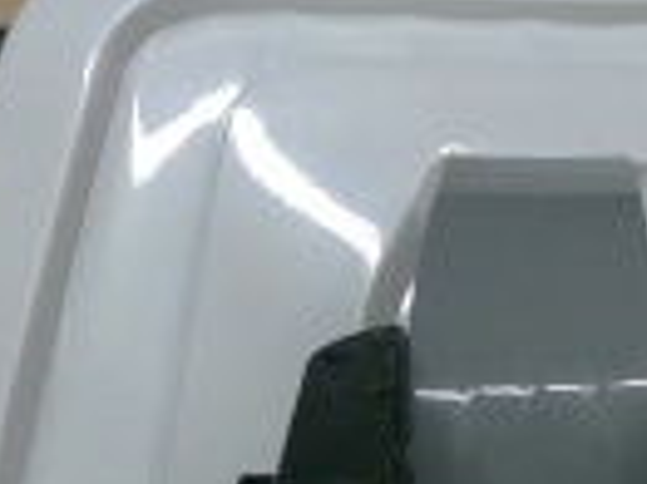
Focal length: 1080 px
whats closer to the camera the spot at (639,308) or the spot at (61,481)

spot at (639,308)

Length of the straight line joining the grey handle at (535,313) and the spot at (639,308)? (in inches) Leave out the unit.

0.4

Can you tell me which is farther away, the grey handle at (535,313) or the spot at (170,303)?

spot at (170,303)

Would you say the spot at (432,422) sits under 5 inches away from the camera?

yes

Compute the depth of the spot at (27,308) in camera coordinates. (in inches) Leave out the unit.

6.7

